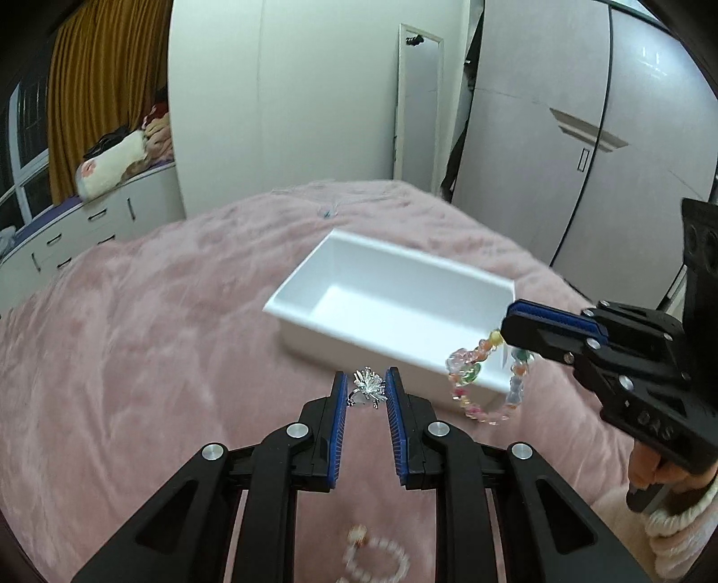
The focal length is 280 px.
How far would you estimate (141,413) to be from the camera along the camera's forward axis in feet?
0.80

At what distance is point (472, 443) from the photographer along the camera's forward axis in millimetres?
69

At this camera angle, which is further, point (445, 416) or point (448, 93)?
point (448, 93)

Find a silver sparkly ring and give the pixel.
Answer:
(368, 387)

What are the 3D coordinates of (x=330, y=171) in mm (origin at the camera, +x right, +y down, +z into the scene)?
(-171, -753, 1365)

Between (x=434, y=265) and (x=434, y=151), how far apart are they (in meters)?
1.66

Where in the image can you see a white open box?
(396, 309)

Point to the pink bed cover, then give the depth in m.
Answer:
(157,337), 0.335 m

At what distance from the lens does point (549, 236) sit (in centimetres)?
136.8

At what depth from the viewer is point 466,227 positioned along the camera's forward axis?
639 millimetres

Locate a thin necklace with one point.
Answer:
(328, 210)

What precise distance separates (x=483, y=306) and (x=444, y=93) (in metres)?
1.79

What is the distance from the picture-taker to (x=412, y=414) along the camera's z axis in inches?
3.45

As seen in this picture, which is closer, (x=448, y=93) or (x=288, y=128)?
(x=288, y=128)

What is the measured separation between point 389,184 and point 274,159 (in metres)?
0.67

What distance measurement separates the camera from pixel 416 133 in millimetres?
1465

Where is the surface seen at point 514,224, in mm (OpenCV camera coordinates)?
(1002, -555, 1560)

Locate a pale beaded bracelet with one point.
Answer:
[377, 558]

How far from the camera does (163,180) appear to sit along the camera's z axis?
1046 millimetres

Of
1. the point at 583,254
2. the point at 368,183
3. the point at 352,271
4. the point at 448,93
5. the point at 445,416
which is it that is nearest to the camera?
the point at 445,416

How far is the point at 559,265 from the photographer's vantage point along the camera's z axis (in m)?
1.38

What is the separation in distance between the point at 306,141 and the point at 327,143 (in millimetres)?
126
